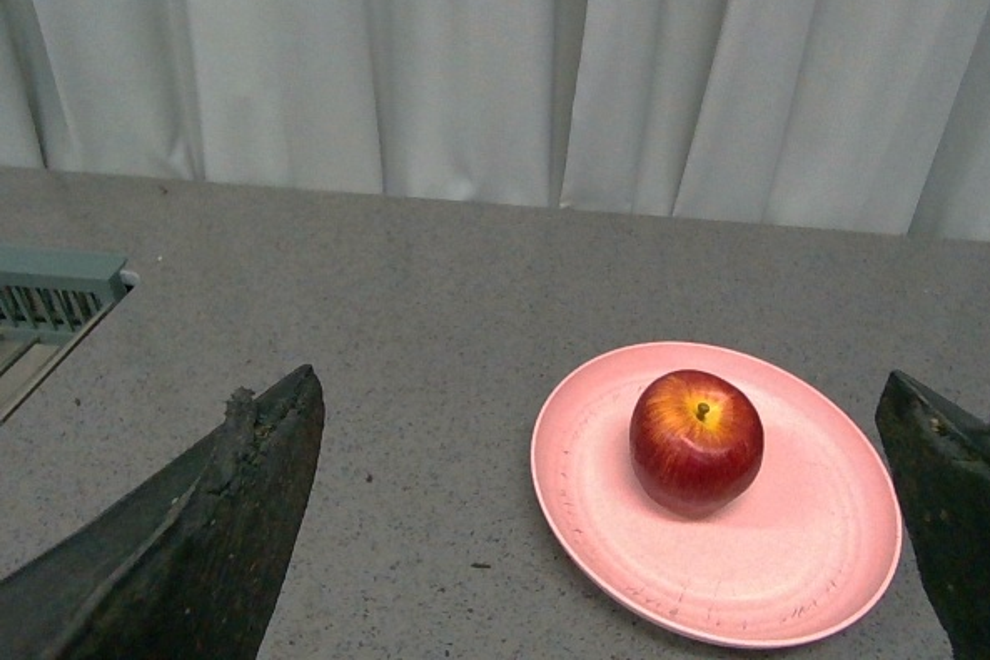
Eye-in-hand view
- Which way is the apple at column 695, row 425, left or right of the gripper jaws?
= right
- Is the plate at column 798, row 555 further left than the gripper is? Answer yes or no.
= No.
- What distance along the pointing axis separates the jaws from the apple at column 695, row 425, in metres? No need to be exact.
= 0.21
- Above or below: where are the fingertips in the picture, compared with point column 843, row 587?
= Above.
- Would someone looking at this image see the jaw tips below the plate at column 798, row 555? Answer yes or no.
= No.
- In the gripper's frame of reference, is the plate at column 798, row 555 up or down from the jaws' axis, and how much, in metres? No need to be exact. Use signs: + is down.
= 0.27
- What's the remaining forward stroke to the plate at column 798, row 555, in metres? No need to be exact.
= 0.17
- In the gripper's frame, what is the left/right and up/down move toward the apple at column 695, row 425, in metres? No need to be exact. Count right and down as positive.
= (0.08, 0.20)
